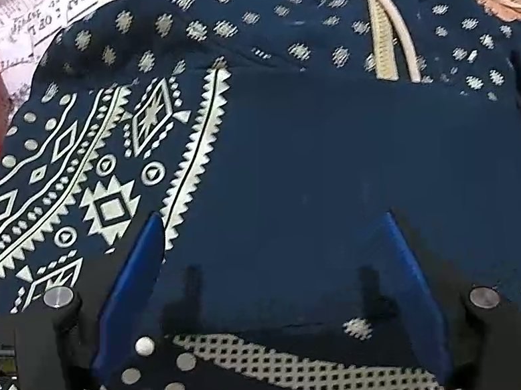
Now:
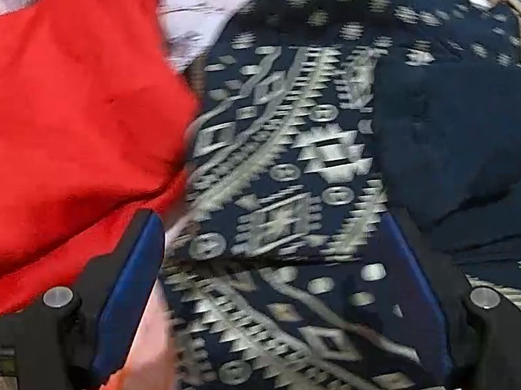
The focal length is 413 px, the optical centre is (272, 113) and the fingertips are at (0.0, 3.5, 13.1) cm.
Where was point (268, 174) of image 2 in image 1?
[51, 241]
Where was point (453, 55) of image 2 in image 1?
[261, 65]
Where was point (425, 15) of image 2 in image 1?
[221, 26]
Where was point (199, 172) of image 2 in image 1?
out of view
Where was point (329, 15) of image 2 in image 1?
[116, 50]
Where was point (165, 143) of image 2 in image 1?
out of view
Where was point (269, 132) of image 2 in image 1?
[56, 194]
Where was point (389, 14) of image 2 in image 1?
[179, 34]
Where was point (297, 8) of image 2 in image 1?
[83, 50]
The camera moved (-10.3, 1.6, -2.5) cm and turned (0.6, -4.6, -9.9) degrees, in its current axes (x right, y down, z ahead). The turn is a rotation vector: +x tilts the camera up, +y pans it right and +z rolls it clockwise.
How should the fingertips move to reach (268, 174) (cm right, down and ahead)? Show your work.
In image 1: (51, 241)
Lens distortion: too large to triangulate
Depth ~ 20.5 cm
Right of the camera = (x - centre x) * depth / focal length = (268 - 272) * 20.5 / 413 = -0.2 cm
Down from the camera = (y - centre y) * depth / focal length = (174 - 113) * 20.5 / 413 = 3.0 cm
Offset = (right, down, depth) - fingertips = (-0.2, 3.0, 20.5) - (0.0, 3.5, 13.1) = (-0.2, -0.5, 7.4) cm
Between the fingers? no
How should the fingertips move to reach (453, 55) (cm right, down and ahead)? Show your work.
In image 1: (261, 65)
Lens distortion: too large to triangulate
Depth ~ 25.0 cm
Right of the camera ~ 11.9 cm
Down from the camera ~ -3.9 cm
Offset = (right, down, depth) - fingertips = (11.9, -3.9, 25.0) - (0.0, 3.5, 13.1) = (11.9, -7.4, 11.9) cm
Between the fingers? no
